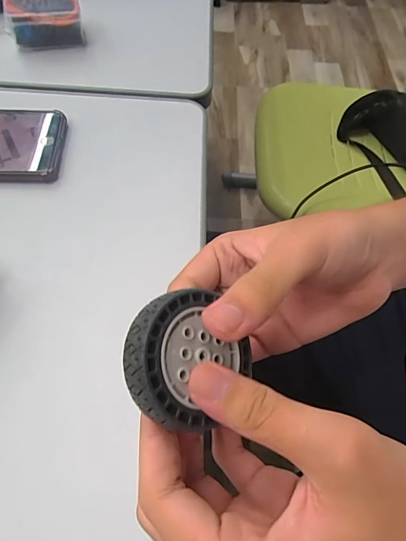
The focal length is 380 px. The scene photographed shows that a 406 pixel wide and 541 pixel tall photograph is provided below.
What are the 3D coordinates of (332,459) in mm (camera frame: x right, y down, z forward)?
(45, 66, 133)

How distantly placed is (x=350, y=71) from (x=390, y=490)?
153.8 cm

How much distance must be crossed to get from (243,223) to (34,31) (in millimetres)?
747

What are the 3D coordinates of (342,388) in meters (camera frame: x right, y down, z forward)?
(0.147, 0.124, 0.399)

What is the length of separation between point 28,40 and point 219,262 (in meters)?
0.345

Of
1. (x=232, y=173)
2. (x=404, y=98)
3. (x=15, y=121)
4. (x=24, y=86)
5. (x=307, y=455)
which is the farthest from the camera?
(x=232, y=173)

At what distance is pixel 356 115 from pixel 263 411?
2.475 ft

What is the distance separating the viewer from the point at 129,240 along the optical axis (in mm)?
391

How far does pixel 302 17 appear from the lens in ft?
4.926

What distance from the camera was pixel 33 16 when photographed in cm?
37.0

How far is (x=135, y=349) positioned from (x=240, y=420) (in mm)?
51

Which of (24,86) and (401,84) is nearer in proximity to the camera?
(24,86)

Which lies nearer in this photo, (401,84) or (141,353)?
(141,353)

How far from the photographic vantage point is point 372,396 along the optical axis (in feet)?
1.272

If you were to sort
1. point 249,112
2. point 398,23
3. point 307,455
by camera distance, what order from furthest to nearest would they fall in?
point 398,23
point 249,112
point 307,455

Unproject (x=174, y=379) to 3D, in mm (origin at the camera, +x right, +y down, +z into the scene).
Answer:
(-12, 45, 156)

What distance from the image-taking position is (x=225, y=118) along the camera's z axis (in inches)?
50.66

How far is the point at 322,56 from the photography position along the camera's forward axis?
4.638 ft

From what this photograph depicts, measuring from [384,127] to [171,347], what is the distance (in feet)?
2.512

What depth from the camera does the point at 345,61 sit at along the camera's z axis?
137.4cm

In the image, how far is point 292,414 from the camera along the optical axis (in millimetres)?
147

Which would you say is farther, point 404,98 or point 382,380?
point 404,98

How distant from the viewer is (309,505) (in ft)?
0.463
